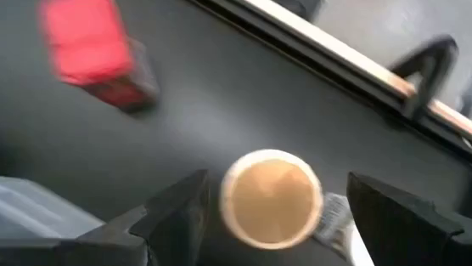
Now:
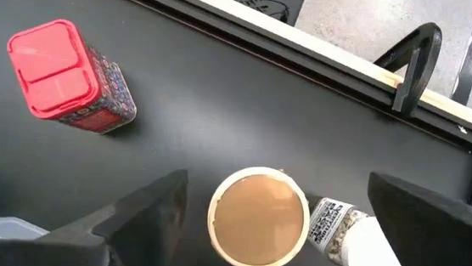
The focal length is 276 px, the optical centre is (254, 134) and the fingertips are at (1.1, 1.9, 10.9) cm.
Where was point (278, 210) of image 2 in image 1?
[291, 194]
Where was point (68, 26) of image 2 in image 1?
out of view
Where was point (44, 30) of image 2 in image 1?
out of view
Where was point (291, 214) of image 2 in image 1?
[303, 199]
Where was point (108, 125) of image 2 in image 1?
[126, 100]
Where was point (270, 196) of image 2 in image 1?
[284, 180]
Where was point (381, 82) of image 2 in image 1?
[392, 87]
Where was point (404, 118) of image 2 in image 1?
[412, 125]
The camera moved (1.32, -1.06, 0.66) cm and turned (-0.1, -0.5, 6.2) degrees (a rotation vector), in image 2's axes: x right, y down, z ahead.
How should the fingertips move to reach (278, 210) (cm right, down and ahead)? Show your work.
In image 1: (291, 194)
Lens distortion: small
Without the rotation = (291, 194) rotated by (0.1, 0.5, -6.2) degrees = (300, 189)
Shift in x = 300 - 278 = 22 px
Pixels from centre = 300 - 254 = 46 px
Depth = (focal length * move right - pixels from centre * move ahead) / shift = (276 * 1.32 - 46 * 0.66) / 22 = (364.32 - 30.36) / 22 = 333.96 / 22 = 15.2 cm
Right of the camera = (x - centre x) * depth / focal length = (278 - 254) * 15.2 / 276 = 1.3 cm
Down from the camera = (y - centre y) * depth / focal length = (210 - 134) * 15.2 / 276 = 4.2 cm
Offset = (right, down, depth) - fingertips = (1.3, 4.2, 15.2) - (1.1, 1.9, 10.9) = (0.2, 2.3, 4.3) cm
Is that point where the fingertips would close? no
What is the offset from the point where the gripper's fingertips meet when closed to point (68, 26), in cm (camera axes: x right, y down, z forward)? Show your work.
In image 1: out of view, so can't triangulate
Estimated depth: about 19.7 cm
Right of the camera: about -13.5 cm
Down from the camera: about -7.8 cm
Offset = (right, down, depth) - fingertips = (-13.5, -7.8, 19.7) - (1.1, 1.9, 10.9) = (-14.6, -9.7, 8.8) cm
Is that point where the fingertips would close? no
